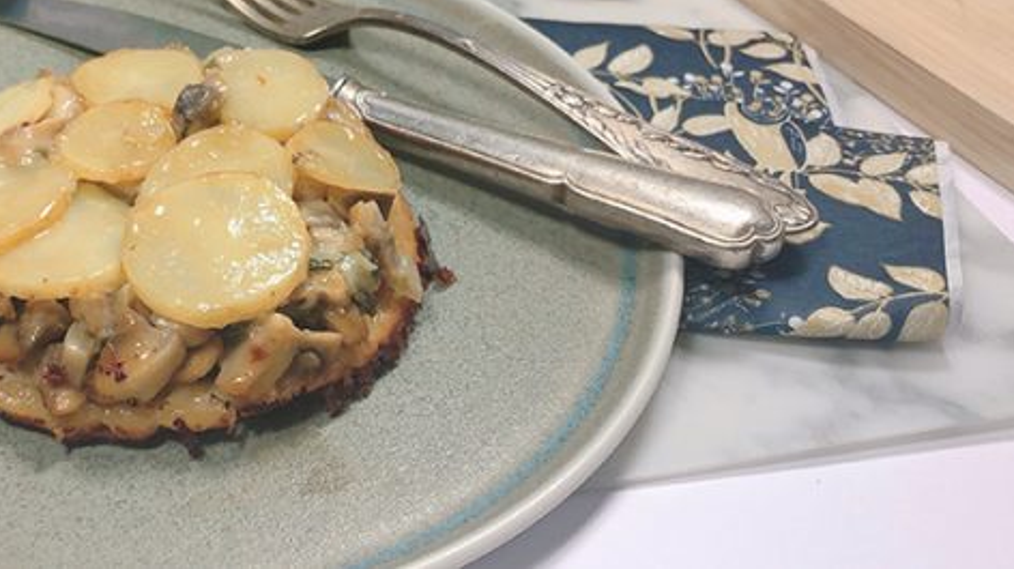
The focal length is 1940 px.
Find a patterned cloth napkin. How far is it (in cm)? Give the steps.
Pixel: (804, 149)
Edges: (546, 20), (942, 333)
Size in the image = sqrt((942 - 546)^2 + (333 - 20)^2) = 505 px
Actual size ≈ 13.3 cm
Distance = focal length * actual size / size in the image = 1940 * 13.3 / 505 = 51.1 cm
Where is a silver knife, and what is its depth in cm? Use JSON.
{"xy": [469, 147], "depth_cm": 49.4}
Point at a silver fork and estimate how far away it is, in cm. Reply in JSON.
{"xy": [336, 18], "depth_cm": 55.5}
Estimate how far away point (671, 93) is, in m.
0.550
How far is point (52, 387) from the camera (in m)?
0.431
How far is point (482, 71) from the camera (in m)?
0.542
